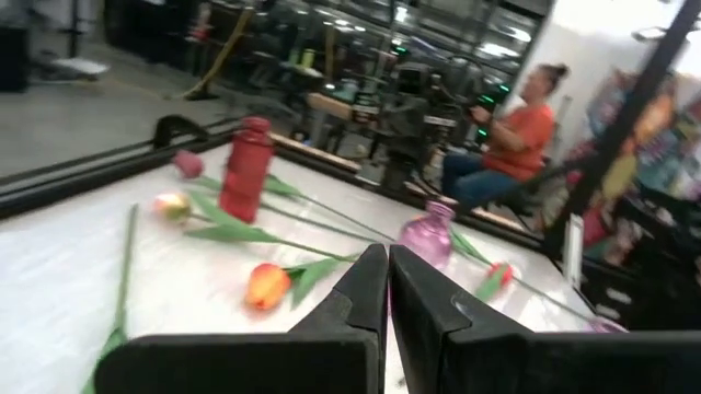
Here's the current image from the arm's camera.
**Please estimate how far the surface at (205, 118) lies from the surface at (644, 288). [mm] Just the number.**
3787

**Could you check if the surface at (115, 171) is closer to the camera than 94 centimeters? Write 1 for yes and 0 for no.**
1

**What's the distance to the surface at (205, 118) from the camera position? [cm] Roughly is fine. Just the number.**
367

